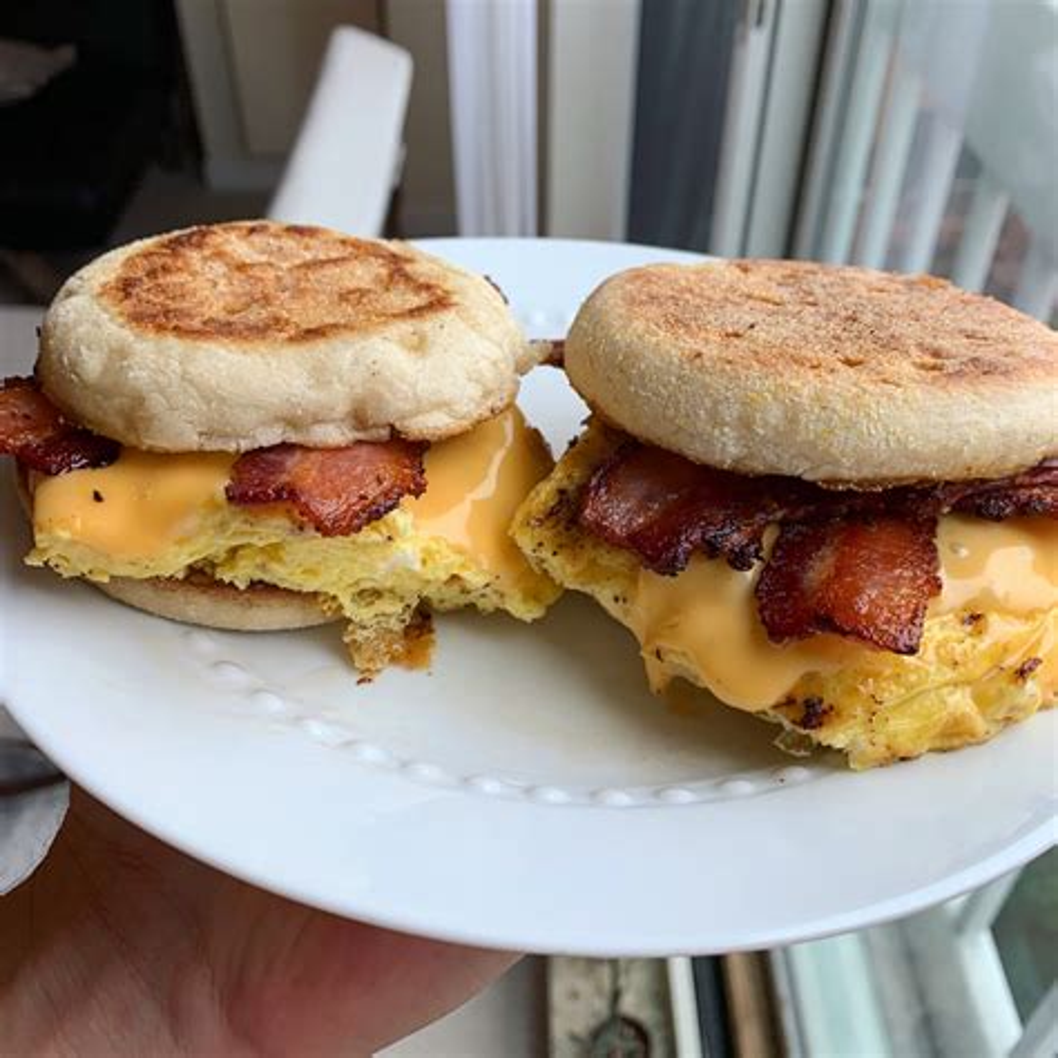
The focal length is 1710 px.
Question: Work out how far the bacon strip @ column 331, row 481 is from the camera's viewpoint. A rough figure will do.
Answer: 0.31m

Question: Let me know the depth of the toasted english muffin @ column 277, row 342. A rough figure will do.
Answer: 0.31m

Question: Camera distance of the spot at pixel column 813, row 844? A rough figure will do.
Answer: 0.28m

Question: distance from camera to the spot at pixel column 967, row 833? A rough figure will do.
Answer: 0.28m

Question: Between the bacon strip @ column 331, row 481 and the toasted english muffin @ column 277, row 342, what's the distance? A rough figure will do.
Answer: 0.03m

Question: What depth does the camera see the spot at pixel column 164, row 659 at? A rough figure will do.
Answer: 0.31m

